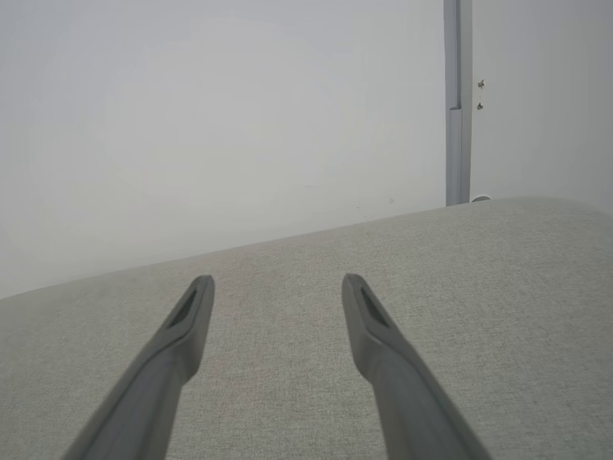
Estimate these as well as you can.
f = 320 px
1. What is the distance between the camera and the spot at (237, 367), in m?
around 0.265 metres
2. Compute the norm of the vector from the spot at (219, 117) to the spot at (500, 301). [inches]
around 20.0 inches
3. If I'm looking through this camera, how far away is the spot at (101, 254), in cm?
around 66.9 centimetres
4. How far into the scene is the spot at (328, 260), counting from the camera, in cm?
around 39.6 centimetres
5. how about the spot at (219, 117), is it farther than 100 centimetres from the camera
no
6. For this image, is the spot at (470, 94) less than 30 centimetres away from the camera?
no
